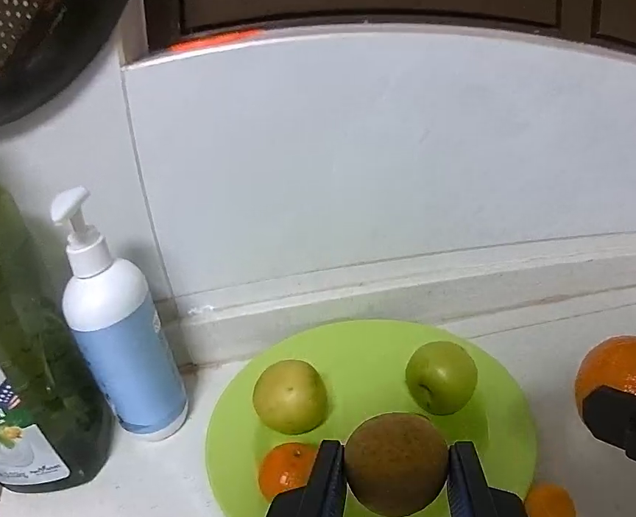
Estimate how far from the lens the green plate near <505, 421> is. 26.8 cm
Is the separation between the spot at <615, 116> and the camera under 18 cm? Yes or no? No
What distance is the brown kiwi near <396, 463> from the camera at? 9.8 cm
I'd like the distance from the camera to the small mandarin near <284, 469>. 23.1 cm
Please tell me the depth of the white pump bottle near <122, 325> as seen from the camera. 25.7 cm
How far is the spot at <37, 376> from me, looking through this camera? 23.7 cm
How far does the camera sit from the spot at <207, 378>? 36.4 cm
